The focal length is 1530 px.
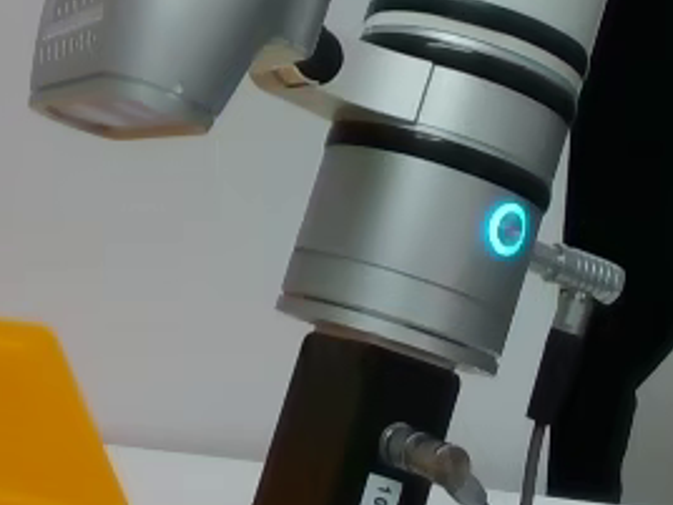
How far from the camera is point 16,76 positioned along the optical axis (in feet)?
2.789

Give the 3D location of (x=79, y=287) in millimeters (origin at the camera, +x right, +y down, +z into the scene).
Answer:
(-145, 20, 860)

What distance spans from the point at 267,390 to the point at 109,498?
0.321m

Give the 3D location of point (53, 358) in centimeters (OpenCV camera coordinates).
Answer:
(-9.9, 3.7, 53.6)

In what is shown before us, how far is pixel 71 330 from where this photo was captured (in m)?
0.864

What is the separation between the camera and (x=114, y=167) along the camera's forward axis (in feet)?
2.781

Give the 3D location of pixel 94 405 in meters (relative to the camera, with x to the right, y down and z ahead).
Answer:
(-0.137, 0.086, 0.867)

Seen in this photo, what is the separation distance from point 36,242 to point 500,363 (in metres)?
0.268

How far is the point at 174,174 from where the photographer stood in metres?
0.843

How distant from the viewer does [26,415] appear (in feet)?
1.771

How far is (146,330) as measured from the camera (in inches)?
33.74

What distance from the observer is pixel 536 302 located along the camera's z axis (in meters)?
0.820

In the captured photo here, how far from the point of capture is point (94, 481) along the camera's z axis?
53.3 cm

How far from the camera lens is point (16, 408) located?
0.541m
